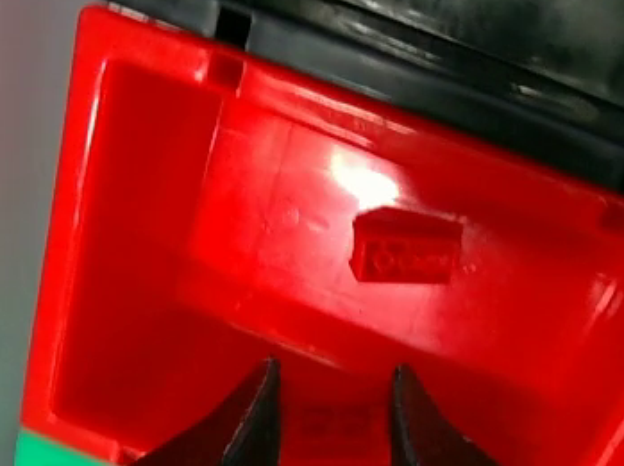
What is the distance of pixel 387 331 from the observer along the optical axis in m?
0.248

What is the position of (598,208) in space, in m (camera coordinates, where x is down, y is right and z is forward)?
(-0.005, 0.060, 0.142)

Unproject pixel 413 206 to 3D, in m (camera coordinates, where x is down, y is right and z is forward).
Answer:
(-0.009, 0.034, 0.233)

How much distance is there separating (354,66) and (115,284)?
0.099m

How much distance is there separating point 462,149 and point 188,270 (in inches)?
5.45

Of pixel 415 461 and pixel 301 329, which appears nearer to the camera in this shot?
pixel 415 461

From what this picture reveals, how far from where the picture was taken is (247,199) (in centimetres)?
24.6

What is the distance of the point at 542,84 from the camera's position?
20.9cm

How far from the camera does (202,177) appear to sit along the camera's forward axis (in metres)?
0.246

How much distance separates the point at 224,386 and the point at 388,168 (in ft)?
0.293

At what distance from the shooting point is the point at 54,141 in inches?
10.66

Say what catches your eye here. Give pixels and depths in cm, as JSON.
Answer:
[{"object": "red brick", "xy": [408, 247], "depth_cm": 23.3}, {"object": "red bin", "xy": [152, 181], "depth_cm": 20.4}]

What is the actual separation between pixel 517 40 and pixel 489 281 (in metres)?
0.078

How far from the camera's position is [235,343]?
0.827ft

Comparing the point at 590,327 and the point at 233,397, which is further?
the point at 590,327

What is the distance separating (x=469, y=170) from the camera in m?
0.148

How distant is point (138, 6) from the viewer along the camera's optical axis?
15.4 cm

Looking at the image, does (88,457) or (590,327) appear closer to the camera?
(88,457)
